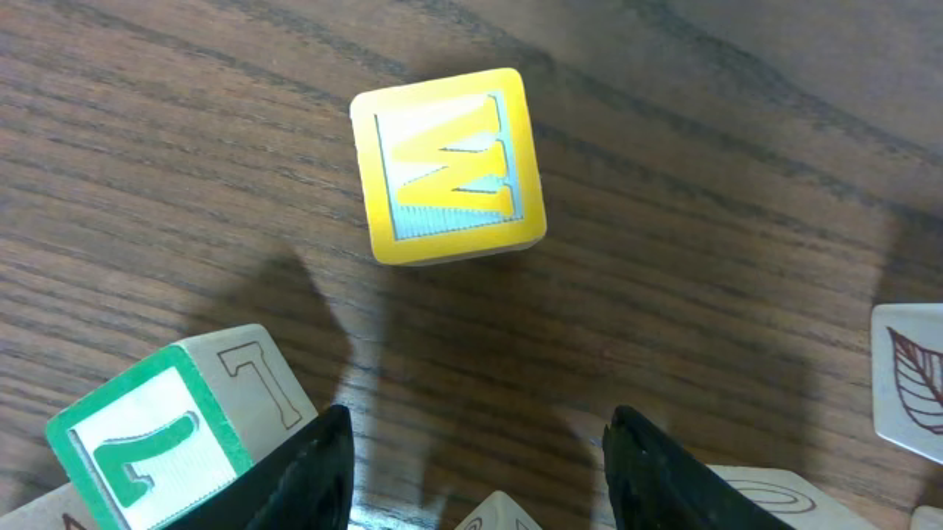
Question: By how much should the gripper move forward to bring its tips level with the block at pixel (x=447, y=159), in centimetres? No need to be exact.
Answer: 1 centimetre.

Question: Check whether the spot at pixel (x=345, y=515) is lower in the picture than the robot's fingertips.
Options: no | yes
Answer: yes

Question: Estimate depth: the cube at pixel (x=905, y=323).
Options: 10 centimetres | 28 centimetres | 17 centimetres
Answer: 10 centimetres

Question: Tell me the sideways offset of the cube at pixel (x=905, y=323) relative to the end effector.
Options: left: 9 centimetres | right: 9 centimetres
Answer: right: 9 centimetres

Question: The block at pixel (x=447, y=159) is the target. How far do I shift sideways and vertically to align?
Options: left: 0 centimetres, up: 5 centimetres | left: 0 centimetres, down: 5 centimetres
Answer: left: 0 centimetres, up: 5 centimetres

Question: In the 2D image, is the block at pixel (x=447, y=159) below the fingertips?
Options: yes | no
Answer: no

